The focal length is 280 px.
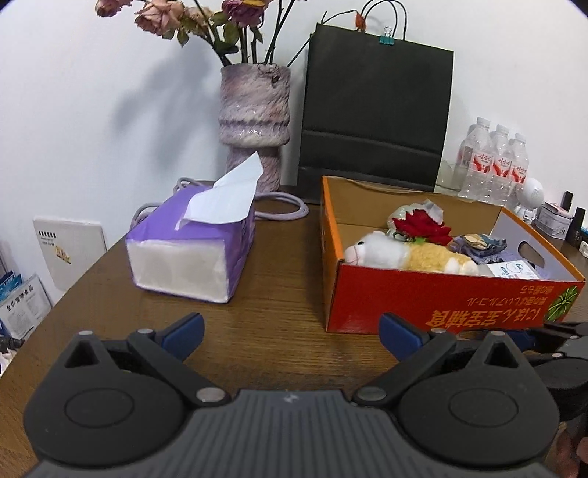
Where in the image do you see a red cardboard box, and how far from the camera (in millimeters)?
(423,298), 195 millimeters

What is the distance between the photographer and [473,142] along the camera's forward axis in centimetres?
47.4

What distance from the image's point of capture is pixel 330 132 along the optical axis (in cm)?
43.4

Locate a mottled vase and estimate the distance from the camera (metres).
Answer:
(254, 121), 0.421 metres

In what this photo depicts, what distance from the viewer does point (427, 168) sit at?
44.0cm

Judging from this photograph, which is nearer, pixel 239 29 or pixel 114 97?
pixel 239 29

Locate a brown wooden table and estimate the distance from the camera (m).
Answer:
(287, 331), 0.223 m

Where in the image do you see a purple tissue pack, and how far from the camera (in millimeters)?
(191, 254), 217 millimeters

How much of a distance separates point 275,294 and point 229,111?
330 millimetres

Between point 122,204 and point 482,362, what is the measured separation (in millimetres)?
809

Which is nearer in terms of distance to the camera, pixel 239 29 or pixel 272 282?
pixel 272 282

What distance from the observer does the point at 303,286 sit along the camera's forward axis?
0.28 m

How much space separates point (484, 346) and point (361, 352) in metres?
0.14

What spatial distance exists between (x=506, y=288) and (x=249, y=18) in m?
0.45

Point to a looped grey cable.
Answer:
(290, 210)

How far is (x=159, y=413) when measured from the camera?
0.155 feet

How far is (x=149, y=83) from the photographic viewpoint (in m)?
0.50

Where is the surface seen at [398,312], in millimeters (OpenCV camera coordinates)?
(85, 53, 205)

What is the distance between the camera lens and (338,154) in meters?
0.45

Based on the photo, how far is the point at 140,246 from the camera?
0.22m

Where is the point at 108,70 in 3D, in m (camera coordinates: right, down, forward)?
(-0.469, -0.449, 0.473)

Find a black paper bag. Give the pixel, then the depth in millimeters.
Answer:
(375, 110), 413 millimeters

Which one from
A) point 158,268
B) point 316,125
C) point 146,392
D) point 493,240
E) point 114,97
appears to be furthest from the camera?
point 114,97
